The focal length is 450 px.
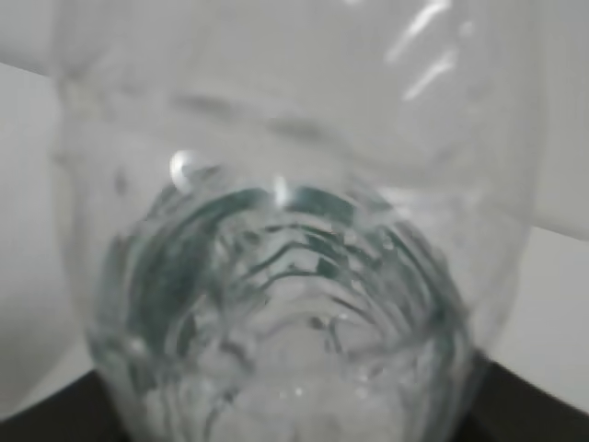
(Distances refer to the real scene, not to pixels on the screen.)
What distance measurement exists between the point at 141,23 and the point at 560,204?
0.406m

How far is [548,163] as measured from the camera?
16.12 inches

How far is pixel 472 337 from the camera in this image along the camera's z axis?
0.318m

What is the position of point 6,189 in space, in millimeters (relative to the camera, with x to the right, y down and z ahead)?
(-224, -12, 352)

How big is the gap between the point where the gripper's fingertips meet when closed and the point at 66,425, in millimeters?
67

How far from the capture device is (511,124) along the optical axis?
39.2 centimetres

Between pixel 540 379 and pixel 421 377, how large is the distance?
0.885 feet

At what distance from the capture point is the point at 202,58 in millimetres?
357

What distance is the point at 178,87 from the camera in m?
0.352

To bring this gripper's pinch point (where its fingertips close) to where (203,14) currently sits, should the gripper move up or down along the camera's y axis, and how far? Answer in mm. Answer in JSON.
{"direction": "up", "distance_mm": 171}

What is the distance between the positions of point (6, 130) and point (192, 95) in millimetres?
191

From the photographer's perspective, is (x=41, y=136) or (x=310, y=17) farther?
(x=41, y=136)

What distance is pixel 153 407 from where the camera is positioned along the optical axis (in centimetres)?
7.5

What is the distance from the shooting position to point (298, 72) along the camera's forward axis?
0.354 m

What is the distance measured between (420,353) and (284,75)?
299 mm

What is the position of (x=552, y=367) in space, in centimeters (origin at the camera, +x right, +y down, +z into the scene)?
(17.6, 11.2, 31.3)

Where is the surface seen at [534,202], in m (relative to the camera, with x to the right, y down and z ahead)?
(0.228, -0.003, 0.436)

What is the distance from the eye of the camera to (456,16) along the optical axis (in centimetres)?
34.0

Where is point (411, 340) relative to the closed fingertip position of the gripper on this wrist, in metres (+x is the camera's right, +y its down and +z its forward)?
(0.025, 0.002, -0.029)

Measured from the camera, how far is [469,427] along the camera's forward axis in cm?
6.3

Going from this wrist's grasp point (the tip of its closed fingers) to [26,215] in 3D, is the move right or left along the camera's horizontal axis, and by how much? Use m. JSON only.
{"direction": "left", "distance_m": 0.198}

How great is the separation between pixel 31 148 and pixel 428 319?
1.316 feet

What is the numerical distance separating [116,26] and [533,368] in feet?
1.311
